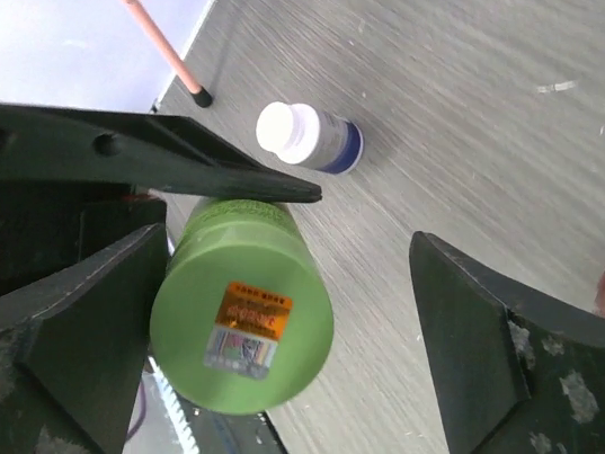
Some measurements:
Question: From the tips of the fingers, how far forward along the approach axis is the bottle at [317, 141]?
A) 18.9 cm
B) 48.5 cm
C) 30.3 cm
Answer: A) 18.9 cm

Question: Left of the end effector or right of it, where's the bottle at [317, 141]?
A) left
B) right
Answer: B) right

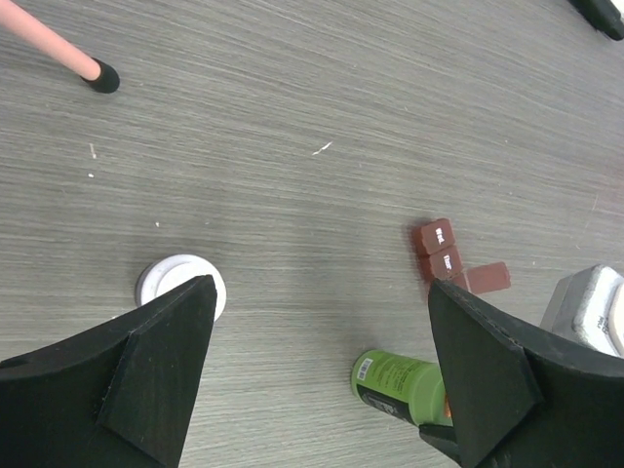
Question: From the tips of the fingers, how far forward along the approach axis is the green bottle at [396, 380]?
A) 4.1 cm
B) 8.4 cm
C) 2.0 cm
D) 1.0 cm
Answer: A) 4.1 cm

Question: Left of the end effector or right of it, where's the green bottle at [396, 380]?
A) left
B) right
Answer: B) right

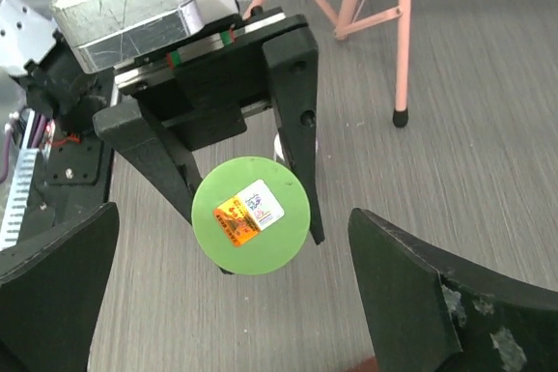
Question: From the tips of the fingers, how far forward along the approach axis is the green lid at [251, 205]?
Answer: 1.6 cm.

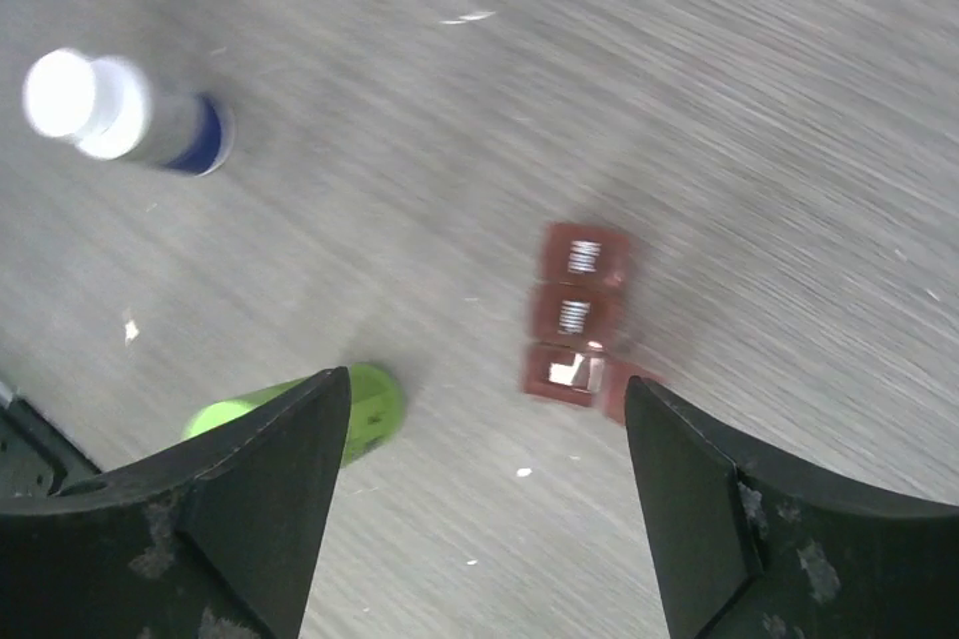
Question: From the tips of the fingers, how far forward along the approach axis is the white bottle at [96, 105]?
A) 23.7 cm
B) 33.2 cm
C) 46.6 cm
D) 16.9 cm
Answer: D) 16.9 cm

